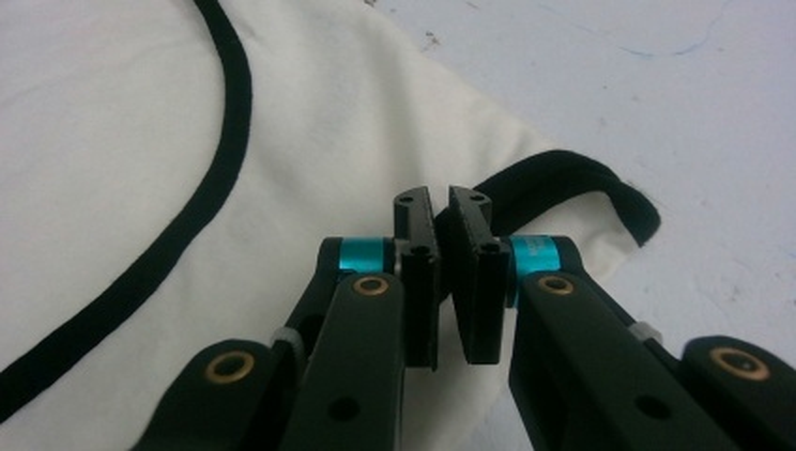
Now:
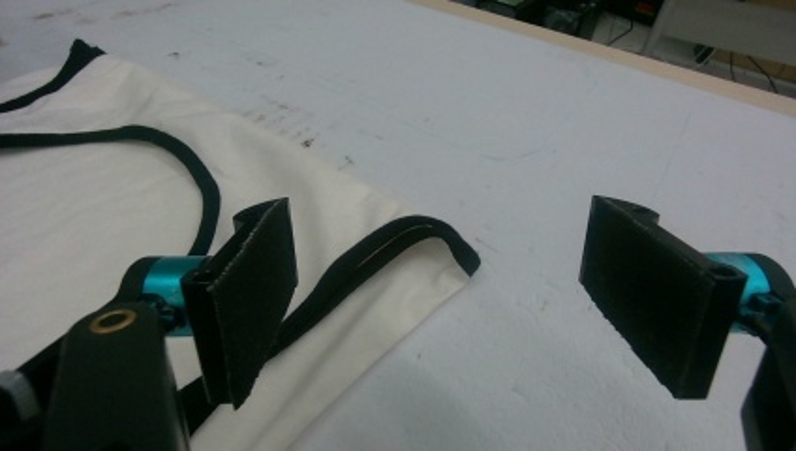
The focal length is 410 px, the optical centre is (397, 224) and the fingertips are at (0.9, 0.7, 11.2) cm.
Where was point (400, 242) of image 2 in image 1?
[547, 194]
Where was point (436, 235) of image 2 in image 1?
[599, 189]
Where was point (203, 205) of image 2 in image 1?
[226, 89]
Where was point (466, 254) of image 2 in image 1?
[642, 219]
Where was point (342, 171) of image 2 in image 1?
[430, 59]
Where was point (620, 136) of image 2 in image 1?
out of view
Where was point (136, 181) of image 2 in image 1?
[113, 45]
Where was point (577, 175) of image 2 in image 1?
[756, 90]
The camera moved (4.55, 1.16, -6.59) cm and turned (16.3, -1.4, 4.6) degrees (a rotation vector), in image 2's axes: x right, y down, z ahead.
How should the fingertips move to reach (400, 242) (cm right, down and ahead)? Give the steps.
In image 1: (547, 194)
Lens distortion: small
Corrected for the turn = (547, 194) rotated by (-16.3, 1.4, -4.6) degrees = (563, 299)
Disparity in x = 563 - 400 = 163 px
Pixels from centre = 563 - 397 = 166 px
Depth = (focal length * move right - pixels from centre * move ahead) / disparity = (410 * 4.55 - 166 * (-6.59)) / 163 = (1865.5 - (-1093.94)) / 163 = 2959.44 / 163 = 18.2 cm
Right of the camera = (x - centre x) * depth / focal length = (400 - 397) * 18.2 / 410 = 0.1 cm
Down from the camera = (y - centre y) * depth / focal length = (242 - 224) * 18.2 / 410 = 0.8 cm
Offset = (right, down, depth) - fingertips = (0.1, 0.8, 18.2) - (0.9, 0.7, 11.2) = (-0.8, 0.1, 7.0) cm
Would closing now pinch that exact spot? no
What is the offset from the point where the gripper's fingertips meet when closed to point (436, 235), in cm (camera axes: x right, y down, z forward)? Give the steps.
In image 1: (599, 189)
Lens distortion: small
Corrected for the turn = (599, 189) rotated by (-16.3, 1.4, -4.6) degrees = (615, 290)
Disparity in x = 615 - 436 = 179 px
Pixels from centre = 615 - 397 = 218 px
Depth = (focal length * move right - pixels from centre * move ahead) / disparity = (410 * 4.55 - 218 * (-6.59)) / 179 = (1865.5 - (-1436.62)) / 179 = 3302.12 / 179 = 18.4 cm
Right of the camera = (x - centre x) * depth / focal length = (436 - 397) * 18.4 / 410 = 1.8 cm
Down from the camera = (y - centre y) * depth / focal length = (235 - 224) * 18.4 / 410 = 0.5 cm
Offset = (right, down, depth) - fingertips = (1.8, 0.5, 18.4) - (0.9, 0.7, 11.2) = (0.9, -0.2, 7.2) cm
Would closing now pinch that exact spot? no
